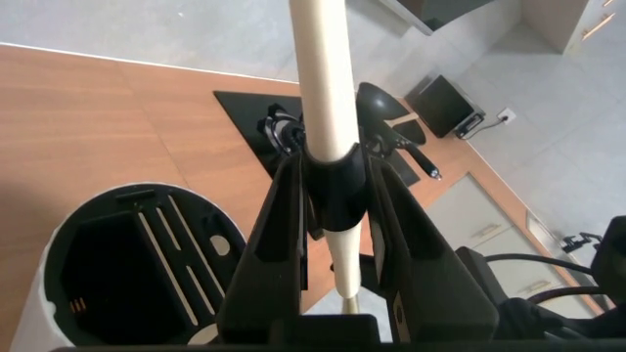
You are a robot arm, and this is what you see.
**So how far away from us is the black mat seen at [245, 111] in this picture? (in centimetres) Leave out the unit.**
78.4

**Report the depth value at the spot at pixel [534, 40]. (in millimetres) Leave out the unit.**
1844

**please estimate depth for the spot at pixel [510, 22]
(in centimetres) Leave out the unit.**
179.1

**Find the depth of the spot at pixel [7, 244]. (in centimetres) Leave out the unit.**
32.8

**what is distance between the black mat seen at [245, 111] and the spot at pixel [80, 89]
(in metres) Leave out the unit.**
0.349

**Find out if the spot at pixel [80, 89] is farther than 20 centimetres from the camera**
Yes

